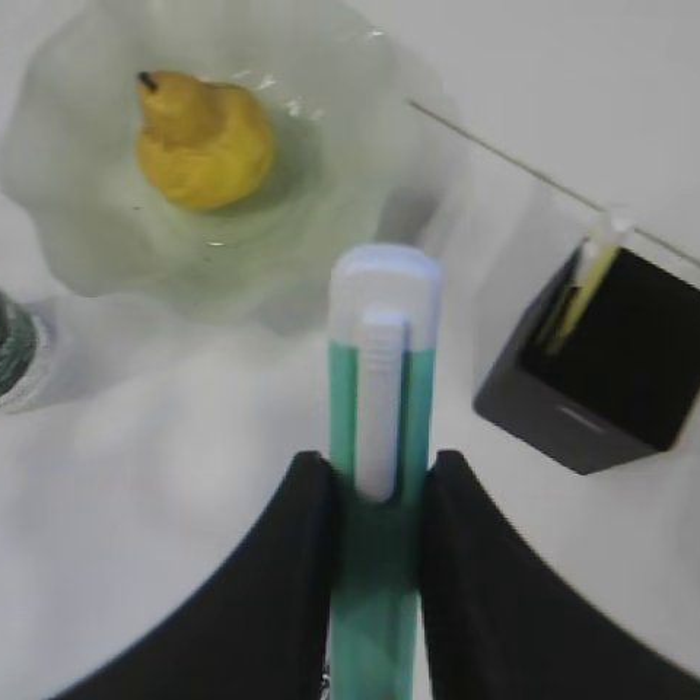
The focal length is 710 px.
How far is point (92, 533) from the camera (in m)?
0.372
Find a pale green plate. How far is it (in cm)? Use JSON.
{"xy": [56, 219], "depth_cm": 38.1}
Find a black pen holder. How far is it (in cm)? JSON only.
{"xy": [611, 365], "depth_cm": 32.3}
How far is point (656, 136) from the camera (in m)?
0.459
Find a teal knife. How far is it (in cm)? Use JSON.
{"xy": [381, 379], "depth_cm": 10.3}
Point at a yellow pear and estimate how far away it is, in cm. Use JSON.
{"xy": [204, 139], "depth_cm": 37.1}
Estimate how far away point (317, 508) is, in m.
0.096
